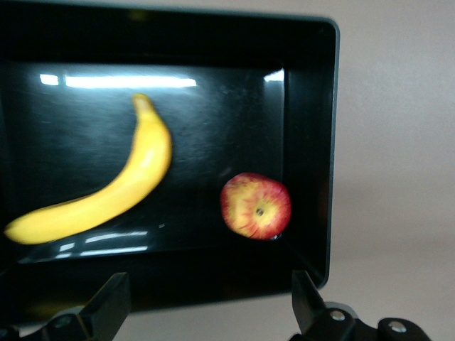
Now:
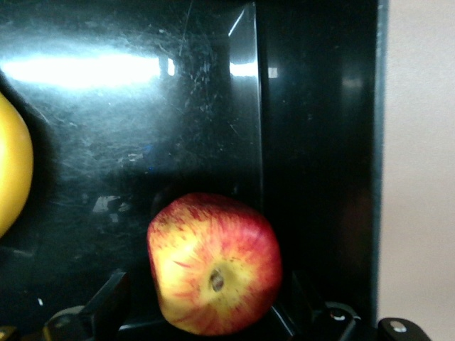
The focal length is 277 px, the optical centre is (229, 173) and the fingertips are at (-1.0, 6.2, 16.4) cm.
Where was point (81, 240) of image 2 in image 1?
[184, 193]
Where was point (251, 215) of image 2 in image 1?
[277, 182]
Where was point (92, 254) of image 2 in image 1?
[189, 201]
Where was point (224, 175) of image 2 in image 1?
[261, 164]
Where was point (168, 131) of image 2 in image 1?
[232, 139]
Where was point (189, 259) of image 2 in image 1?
[249, 198]
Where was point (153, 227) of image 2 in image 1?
[228, 187]
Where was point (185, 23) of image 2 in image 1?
[245, 82]
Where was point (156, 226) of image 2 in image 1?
[230, 186]
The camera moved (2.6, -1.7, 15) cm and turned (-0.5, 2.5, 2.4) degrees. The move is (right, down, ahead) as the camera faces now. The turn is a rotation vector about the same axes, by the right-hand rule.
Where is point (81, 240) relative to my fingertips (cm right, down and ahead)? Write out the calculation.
Same point in image 1: (184, 193)
Lens distortion: small
Corrected for the turn = (184, 193) rotated by (0.5, -2.5, -2.4) degrees = (172, 193)
Disparity in x = 172 - 81 = 91 px
Pixels from centre = 172 - 229 = -57 px
Depth = (focal length * move right - pixels from centre * move ahead) / disparity = (277 * 2.6 - (-57) * 15) / 91 = (720.2 - (-855)) / 91 = 1575.2 / 91 = 17.3 cm
Right of the camera = (x - centre x) * depth / focal length = (81 - 229) * 17.3 / 277 = -9.2 cm
Down from the camera = (y - centre y) * depth / focal length = (240 - 173) * 17.3 / 277 = 4.2 cm
From the fingertips = (right, down, depth) - fingertips = (-9.2, 4.2, 17.3) - (-1.0, 6.2, 16.4) = (-8.2, -2.0, 0.9) cm
Is that point where the fingertips would close? no
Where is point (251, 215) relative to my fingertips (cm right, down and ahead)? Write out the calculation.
Same point in image 1: (277, 182)
Lens distortion: small
Corrected for the turn = (277, 182) rotated by (0.5, -2.5, -2.4) degrees = (265, 178)
Disparity in y = 178 - 215 = -37 px
Pixels from centre = 178 - 173 = 5 px
Depth = (focal length * move down - pixels from centre * move ahead) / disparity = (277 * (-1.7) - 5 * 15) / (-37) = (-470.9 - 75) / (-37) = -545.9 / (-37) = 14.8 cm
Right of the camera = (x - centre x) * depth / focal length = (251 - 229) * 14.8 / 277 = 1.2 cm
Down from the camera = (y - centre y) * depth / focal length = (215 - 173) * 14.8 / 277 = 2.2 cm
From the fingertips = (right, down, depth) - fingertips = (1.2, 2.2, 14.8) - (-1.0, 6.2, 16.4) = (2.2, -4.0, -1.6) cm
Is that point where the fingertips would close? no
